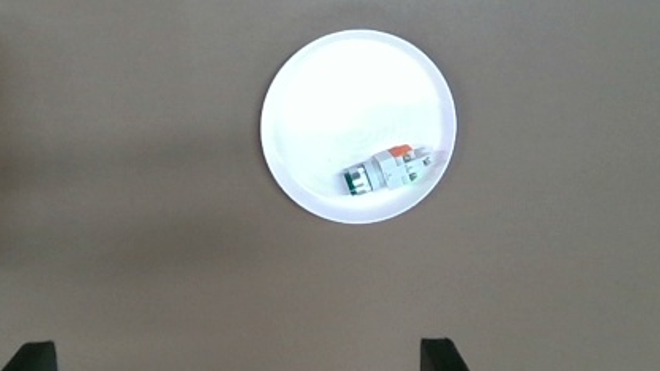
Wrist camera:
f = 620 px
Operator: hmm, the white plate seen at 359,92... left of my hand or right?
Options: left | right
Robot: right
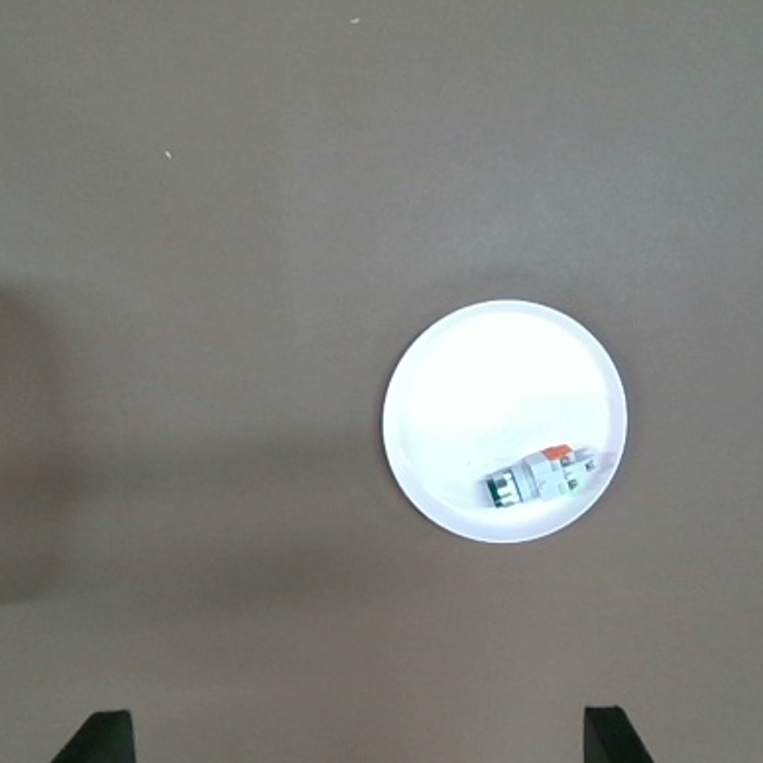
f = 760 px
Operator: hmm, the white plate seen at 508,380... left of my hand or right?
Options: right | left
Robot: right
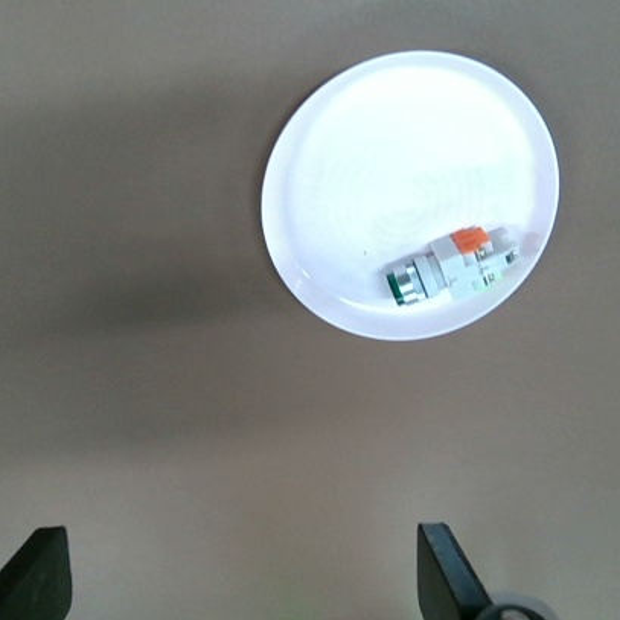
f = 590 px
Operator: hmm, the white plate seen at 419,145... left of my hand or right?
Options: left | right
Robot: right
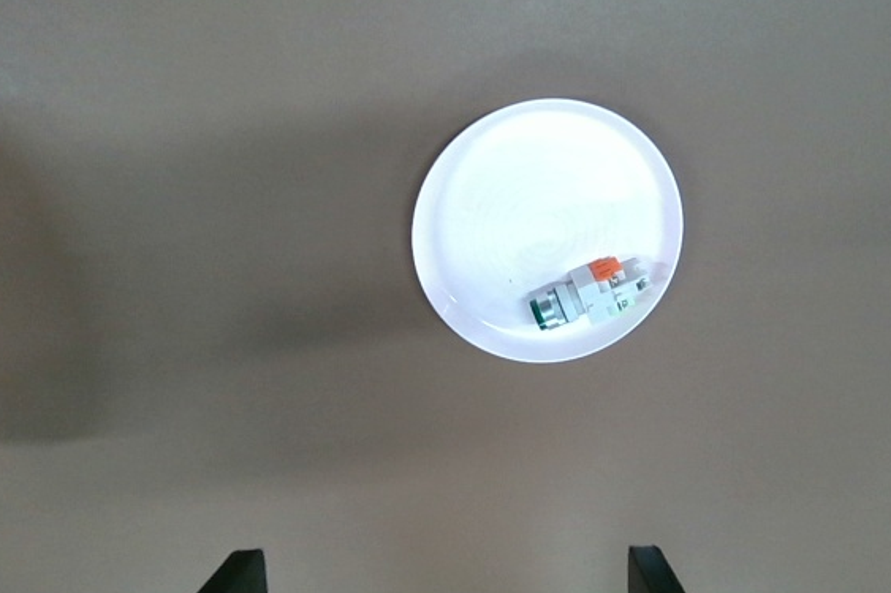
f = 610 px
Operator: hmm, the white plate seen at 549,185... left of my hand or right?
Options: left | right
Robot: right
